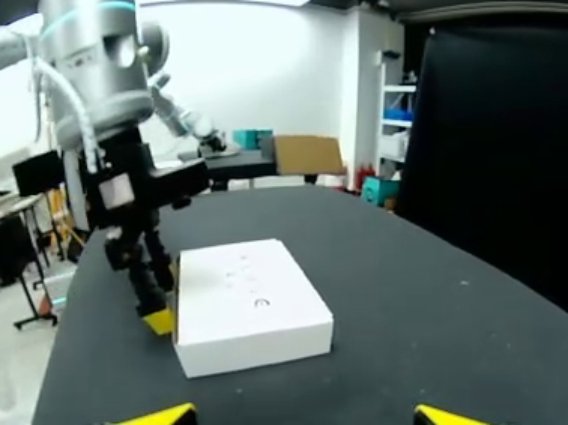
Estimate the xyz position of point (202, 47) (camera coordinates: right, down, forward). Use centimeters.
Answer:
(-86.5, -182.0, 297.5)

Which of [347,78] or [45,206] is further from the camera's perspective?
[347,78]

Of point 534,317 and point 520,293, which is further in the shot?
point 520,293

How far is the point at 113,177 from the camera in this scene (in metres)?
0.24

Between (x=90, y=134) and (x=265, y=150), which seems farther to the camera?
(x=265, y=150)

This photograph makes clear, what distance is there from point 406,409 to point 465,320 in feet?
0.57

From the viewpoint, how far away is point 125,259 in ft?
0.75

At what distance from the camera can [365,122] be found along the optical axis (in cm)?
365.5

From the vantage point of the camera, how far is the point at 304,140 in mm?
1608

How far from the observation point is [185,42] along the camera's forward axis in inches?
114.10

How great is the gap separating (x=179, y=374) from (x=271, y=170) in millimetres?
1371

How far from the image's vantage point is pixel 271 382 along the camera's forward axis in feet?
0.81

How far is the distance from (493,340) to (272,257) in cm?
28.9

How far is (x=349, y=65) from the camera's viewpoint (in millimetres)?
3521

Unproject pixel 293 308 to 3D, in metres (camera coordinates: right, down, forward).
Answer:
(0.009, 0.088, 0.280)

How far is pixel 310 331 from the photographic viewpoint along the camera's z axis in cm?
26.4

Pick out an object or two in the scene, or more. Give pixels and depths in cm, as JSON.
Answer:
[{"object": "box", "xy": [253, 302], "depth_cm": 29.1}]

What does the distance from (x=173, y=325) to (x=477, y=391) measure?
299 mm
